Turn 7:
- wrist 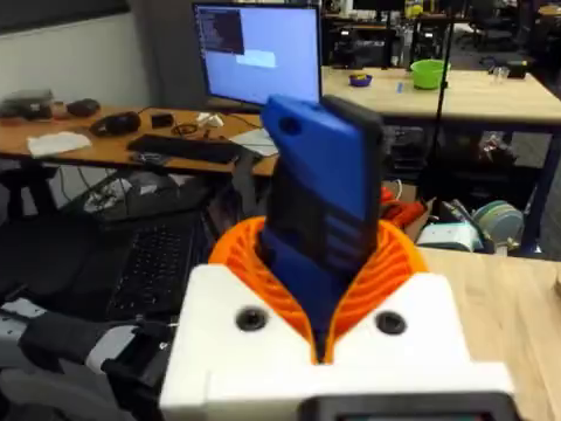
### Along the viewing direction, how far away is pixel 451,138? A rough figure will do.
About 2.8 m.

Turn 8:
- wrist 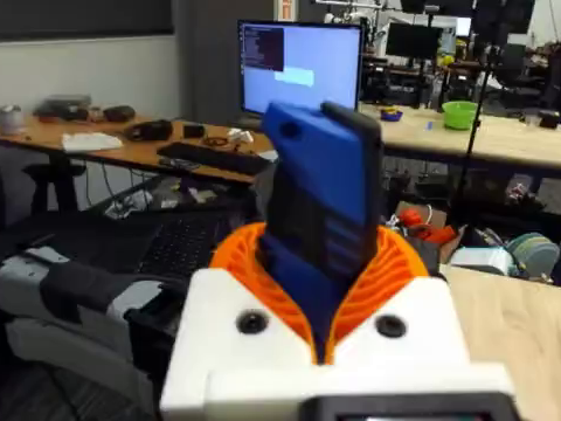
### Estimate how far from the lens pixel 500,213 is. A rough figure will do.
About 2.5 m.

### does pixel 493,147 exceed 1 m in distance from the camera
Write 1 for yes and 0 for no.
1

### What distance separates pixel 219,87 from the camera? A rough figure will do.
About 4.4 m.

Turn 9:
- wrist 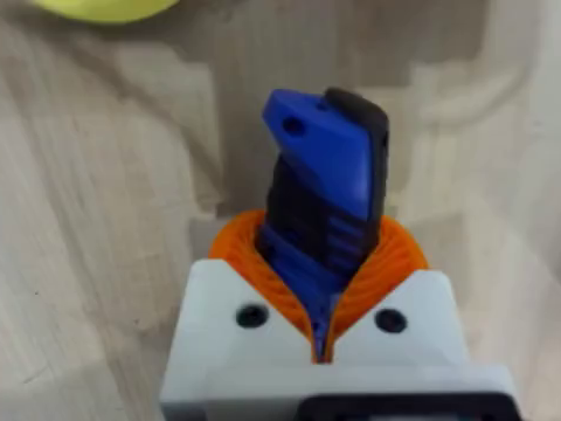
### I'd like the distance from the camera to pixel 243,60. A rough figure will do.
About 0.2 m.

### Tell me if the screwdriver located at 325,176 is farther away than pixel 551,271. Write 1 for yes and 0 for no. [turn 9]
0

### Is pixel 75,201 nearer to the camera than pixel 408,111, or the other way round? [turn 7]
Pixel 408,111.

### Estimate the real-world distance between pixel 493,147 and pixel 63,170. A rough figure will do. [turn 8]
About 2.4 m.

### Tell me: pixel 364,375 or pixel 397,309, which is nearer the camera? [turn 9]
Pixel 364,375.

